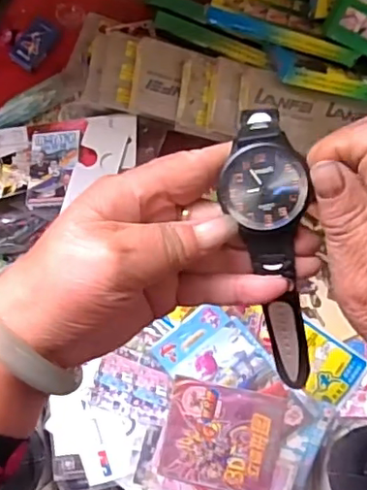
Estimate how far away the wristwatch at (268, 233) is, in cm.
27.9
